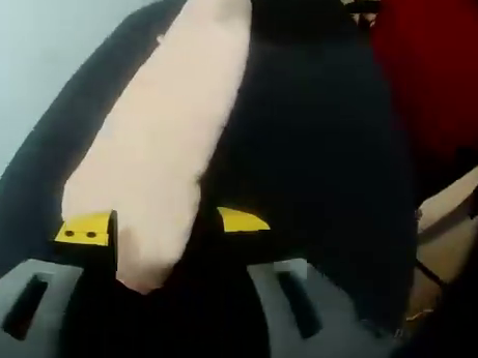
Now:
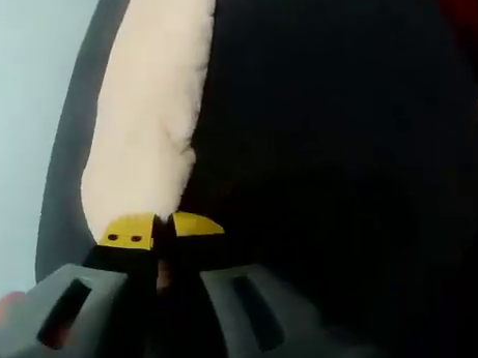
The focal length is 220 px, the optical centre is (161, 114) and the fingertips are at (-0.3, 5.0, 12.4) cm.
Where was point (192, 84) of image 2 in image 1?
[209, 137]
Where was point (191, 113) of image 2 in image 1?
[204, 158]
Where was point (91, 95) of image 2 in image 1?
[95, 110]
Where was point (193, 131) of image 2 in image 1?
[202, 175]
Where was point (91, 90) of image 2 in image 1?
[96, 106]
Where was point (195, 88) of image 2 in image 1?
[211, 141]
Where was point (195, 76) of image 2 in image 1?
[213, 131]
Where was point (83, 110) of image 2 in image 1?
[82, 117]
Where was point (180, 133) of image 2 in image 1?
[190, 174]
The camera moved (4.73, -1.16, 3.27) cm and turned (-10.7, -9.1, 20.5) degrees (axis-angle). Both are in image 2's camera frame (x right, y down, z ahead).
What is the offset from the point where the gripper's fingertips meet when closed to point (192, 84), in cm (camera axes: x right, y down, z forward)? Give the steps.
Same point in image 1: (209, 137)
Lens distortion: small
Without the rotation = (209, 137) rotated by (10.7, 9.1, -20.5) degrees = (245, 71)
Parallax in x = 245 − 192 = 53 px
Pixels from centre = 245 − 161 = 84 px
Depth = (focal length × move right − pixels from centre × move ahead) / parallax = (220 × 4.73 − 84 × 3.27) / 53 = (1040.6 − 274.68) / 53 = 765.92 / 53 = 14.5 cm
Right of the camera = (x − centre x) × depth / focal length = (192 − 161) × 14.5 / 220 = 2.0 cm
Down from the camera = (y − centre y) × depth / focal length = (84 − 114) × 14.5 / 220 = -2.0 cm
From the fingertips = (right, down, depth) − fingertips = (2.0, -2.0, 14.5) − (-0.3, 5.0, 12.4) = (2.3, -7.0, 2.1) cm
Is that point where the fingertips would close? no
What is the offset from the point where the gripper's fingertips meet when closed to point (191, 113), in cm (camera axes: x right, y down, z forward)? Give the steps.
Same point in image 1: (204, 158)
Lens distortion: small
Without the rotation = (204, 158) rotated by (10.7, 9.1, -20.5) degrees = (246, 94)
Parallax in x = 246 − 191 = 55 px
Pixels from centre = 246 − 161 = 85 px
Depth = (focal length × move right − pixels from centre × move ahead) / parallax = (220 × 4.73 − 85 × 3.27) / 55 = (1040.6 − 277.95) / 55 = 762.65 / 55 = 13.9 cm
Right of the camera = (x − centre x) × depth / focal length = (191 − 161) × 13.9 / 220 = 1.9 cm
Down from the camera = (y − centre y) × depth / focal length = (113 − 114) × 13.9 / 220 = -0.1 cm
From the fingertips = (right, down, depth) − fingertips = (1.9, -0.1, 13.9) − (-0.3, 5.0, 12.4) = (2.2, -5.1, 1.5) cm
Is that point where the fingertips would close? no
